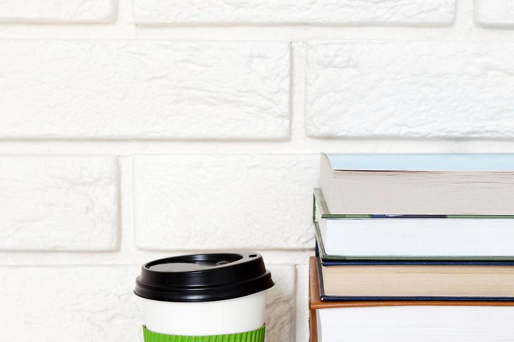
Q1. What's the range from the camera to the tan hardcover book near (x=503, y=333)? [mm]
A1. 818 mm.

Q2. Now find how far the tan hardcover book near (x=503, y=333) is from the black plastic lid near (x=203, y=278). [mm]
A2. 195 mm.

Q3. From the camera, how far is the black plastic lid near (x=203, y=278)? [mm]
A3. 829 mm.

